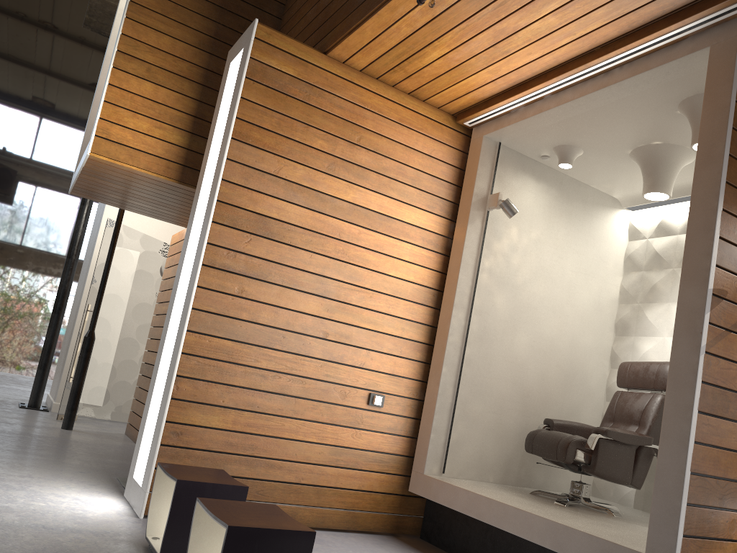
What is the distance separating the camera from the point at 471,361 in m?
4.55

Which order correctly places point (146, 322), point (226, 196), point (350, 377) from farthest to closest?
1. point (146, 322)
2. point (350, 377)
3. point (226, 196)

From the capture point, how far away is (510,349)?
4.73m

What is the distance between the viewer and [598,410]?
5.19 metres

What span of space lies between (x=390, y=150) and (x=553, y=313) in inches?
70.3

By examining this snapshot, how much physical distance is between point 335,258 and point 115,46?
2.34 meters

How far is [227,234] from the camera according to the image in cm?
387

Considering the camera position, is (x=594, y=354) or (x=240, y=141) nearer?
(x=240, y=141)

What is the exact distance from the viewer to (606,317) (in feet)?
17.2

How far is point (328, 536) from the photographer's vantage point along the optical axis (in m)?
4.05

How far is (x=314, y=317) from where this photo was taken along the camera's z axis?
415cm

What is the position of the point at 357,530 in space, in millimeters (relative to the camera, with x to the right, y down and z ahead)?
(-75, 1486, 4271)

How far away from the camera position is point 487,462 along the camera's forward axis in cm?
460

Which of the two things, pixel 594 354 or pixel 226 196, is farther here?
pixel 594 354

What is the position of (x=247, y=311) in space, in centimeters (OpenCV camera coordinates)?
(-75, 2, 392)

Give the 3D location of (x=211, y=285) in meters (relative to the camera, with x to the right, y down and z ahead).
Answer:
(-0.94, -0.14, 3.82)

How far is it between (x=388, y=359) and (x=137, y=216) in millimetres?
5114

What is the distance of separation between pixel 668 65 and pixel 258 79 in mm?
2367

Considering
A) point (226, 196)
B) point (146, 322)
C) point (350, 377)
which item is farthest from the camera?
point (146, 322)

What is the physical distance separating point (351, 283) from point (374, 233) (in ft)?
1.29

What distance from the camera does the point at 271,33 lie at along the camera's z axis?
4043 mm

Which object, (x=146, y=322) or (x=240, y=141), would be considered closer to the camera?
(x=240, y=141)

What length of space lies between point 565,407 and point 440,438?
3.97 ft
